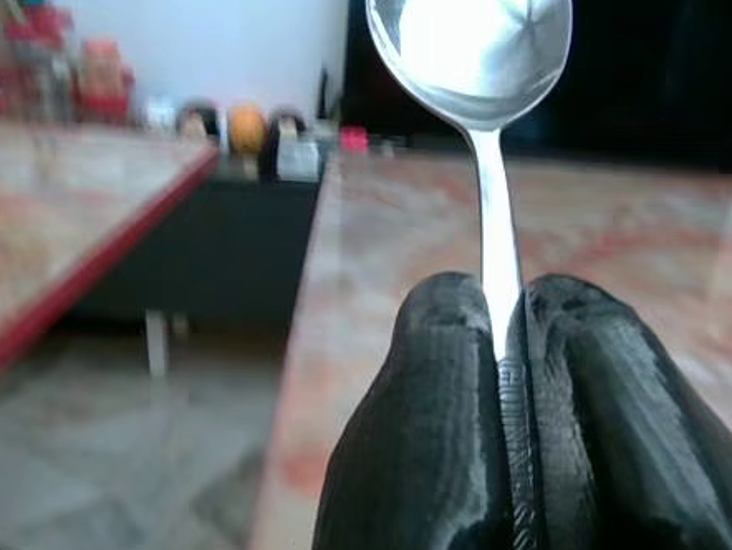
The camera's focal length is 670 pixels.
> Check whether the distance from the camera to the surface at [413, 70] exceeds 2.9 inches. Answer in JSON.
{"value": true}
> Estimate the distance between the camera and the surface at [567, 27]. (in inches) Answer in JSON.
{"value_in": 5.2}
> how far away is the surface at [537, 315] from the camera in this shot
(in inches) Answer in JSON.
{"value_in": 3.3}
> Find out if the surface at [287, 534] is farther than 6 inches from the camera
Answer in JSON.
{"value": true}
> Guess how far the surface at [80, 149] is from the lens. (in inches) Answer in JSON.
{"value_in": 32.8}
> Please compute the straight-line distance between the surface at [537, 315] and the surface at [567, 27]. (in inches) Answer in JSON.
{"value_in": 2.9}
